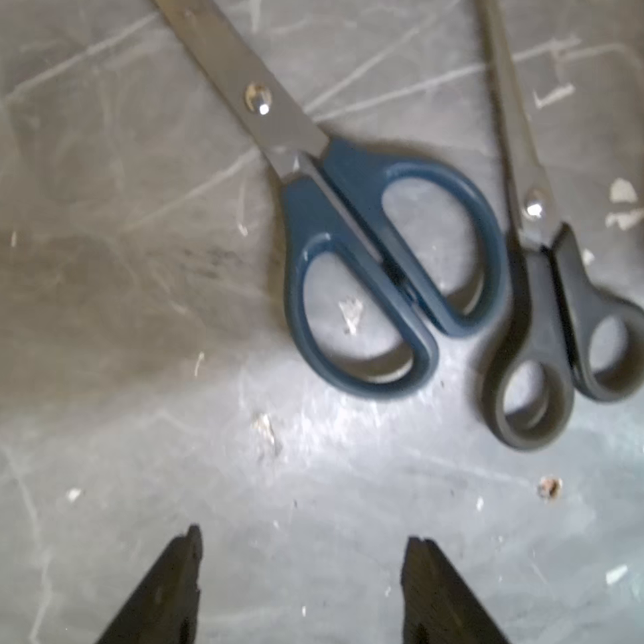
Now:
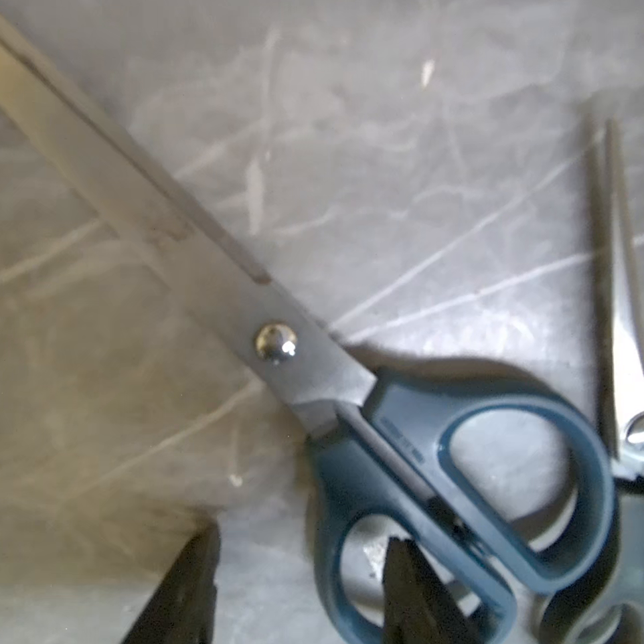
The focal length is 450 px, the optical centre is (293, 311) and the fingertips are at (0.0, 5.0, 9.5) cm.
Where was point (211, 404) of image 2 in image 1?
[226, 163]
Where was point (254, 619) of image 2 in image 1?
[257, 362]
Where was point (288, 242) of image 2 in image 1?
[277, 39]
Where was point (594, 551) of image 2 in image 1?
[503, 302]
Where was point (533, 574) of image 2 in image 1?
[454, 324]
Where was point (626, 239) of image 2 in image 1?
[506, 53]
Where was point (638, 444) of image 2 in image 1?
[533, 216]
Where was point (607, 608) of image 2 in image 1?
[528, 364]
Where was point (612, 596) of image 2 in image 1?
[530, 353]
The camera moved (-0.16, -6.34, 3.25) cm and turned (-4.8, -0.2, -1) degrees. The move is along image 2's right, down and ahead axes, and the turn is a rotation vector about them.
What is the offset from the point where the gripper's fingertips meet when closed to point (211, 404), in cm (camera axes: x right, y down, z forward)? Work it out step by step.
Same point in image 1: (226, 163)
Lens distortion: small
Corrected for the turn = (226, 163) rotated by (4.8, 0.2, 1) degrees = (228, 119)
Parallax in y = 119 − 404 = -285 px
Pixels from centre = 119 − 311 = -192 px
Depth = (focal length × move down − pixels from centre × move ahead) ÷ parallax = (450 × (-6.34) − (-192) × 3.25) ÷ (-285) = (-2853 − (-624)) ÷ (-285) = -2229 ÷ (-285) = 7.8 cm
Right of the camera = (x − centre x) × depth ÷ focal length = (211 − 293) × 7.8 ÷ 450 = -1.4 cm
Down from the camera = (y − centre y) × depth ÷ focal length = (404 − 311) × 7.8 ÷ 450 = 1.6 cm
From the fingertips = (right, down, depth) − fingertips = (-1.4, 1.6, 7.8) − (0.0, 5.0, 9.5) = (-1.4, -3.4, -1.7) cm
If I closed now, would that point be between the fingertips? no
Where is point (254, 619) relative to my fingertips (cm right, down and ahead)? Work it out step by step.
Same point in image 1: (257, 362)
Lens distortion: small
Corrected for the turn = (257, 362) rotated by (4.8, 0.2, 1) degrees = (258, 323)
Parallax in y = 323 − 619 = -296 px
Pixels from centre = 323 − 311 = 12 px
Depth = (focal length × move down − pixels from centre × move ahead) ÷ parallax = (450 × (-6.34) − 12 × 3.25) ÷ (-296) = (-2853 − 39) ÷ (-296) = -2892 ÷ (-296) = 9.8 cm
Right of the camera ≈ -0.9 cm
Down from the camera ≈ 6.3 cm
From the fingertips = (right, down, depth) − fingertips = (-0.9, 6.3, 9.8) − (0.0, 5.0, 9.5) = (-0.9, 1.3, 0.3) cm
If I closed now, would that point be between the fingertips? maybe
